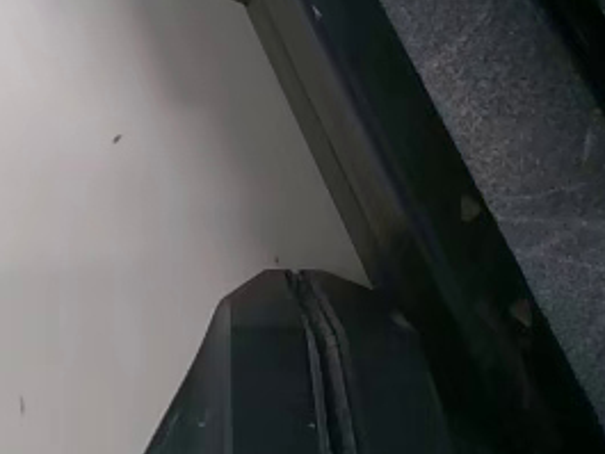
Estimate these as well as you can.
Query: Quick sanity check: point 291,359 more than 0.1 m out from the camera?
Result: no
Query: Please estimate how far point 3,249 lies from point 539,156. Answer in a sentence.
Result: In the real scene, point 3,249 and point 539,156 are separated by 0.061 m, point to point.
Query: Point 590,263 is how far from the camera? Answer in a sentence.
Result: Point 590,263 appears at a camera distance of 0.072 m.
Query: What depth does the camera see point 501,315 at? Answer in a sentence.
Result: Point 501,315 lies at roughly 0.073 m from the camera.
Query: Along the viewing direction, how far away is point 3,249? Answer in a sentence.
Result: In camera coordinates, point 3,249 has a depth of 0.102 m.
